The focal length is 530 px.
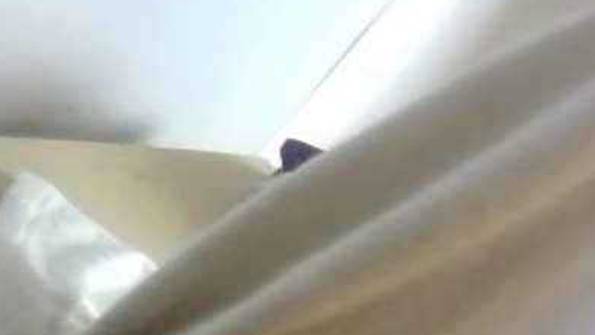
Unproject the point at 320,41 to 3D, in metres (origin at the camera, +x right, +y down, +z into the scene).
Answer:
(0.048, -0.217, 0.907)

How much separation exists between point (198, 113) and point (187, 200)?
36.7cm

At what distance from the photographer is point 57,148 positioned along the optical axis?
355mm

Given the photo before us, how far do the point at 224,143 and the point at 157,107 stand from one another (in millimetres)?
265

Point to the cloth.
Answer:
(499, 204)

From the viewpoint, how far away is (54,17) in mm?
438

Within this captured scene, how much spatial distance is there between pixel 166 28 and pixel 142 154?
20.3cm

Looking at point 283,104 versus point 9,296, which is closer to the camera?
point 9,296

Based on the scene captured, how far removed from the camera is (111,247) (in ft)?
0.975

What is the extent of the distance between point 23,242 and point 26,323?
5.1 centimetres

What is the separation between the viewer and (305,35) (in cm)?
85.6

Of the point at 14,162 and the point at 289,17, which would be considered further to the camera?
the point at 289,17

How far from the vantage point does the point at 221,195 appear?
50.3cm

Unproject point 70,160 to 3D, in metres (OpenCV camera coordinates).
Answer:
(-0.163, -0.007, 0.355)

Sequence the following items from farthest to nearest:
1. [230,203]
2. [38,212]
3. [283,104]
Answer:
[283,104] > [230,203] > [38,212]

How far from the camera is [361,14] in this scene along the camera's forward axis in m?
0.950

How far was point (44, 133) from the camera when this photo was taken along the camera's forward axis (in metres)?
0.548

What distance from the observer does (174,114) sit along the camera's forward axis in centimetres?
74.2
